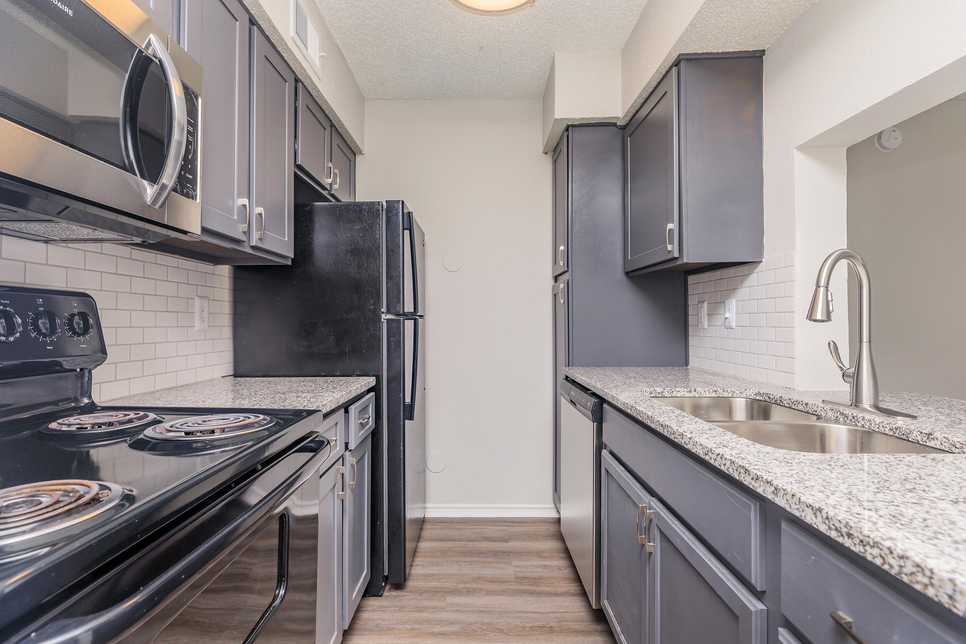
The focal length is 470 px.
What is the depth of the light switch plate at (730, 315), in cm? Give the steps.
Edge pixels: (730, 298), (730, 328)
Real size: about 13.2 cm
Size in pixels = 328 - 298 = 30 px
Depth = focal length * real size / size in pixels = 470 * 13.2 / 30 = 206.8 cm
